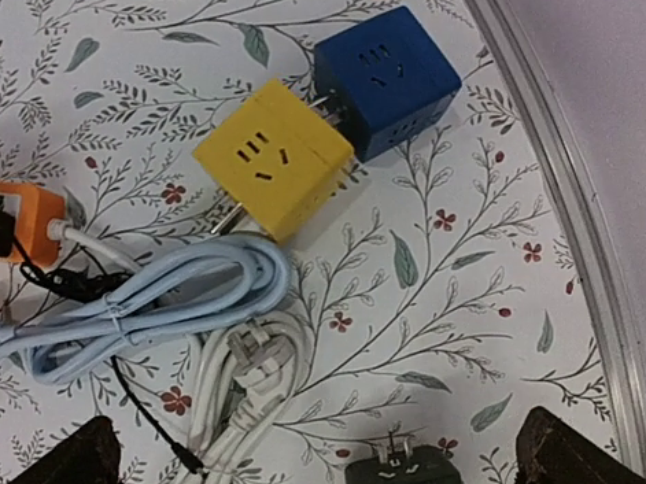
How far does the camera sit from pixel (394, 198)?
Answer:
28.0 centimetres
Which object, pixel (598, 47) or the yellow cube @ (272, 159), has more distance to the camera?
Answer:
pixel (598, 47)
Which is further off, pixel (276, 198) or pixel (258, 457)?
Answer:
pixel (258, 457)
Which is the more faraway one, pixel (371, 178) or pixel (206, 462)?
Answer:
pixel (371, 178)
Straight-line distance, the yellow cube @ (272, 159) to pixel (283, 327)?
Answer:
9.2 centimetres
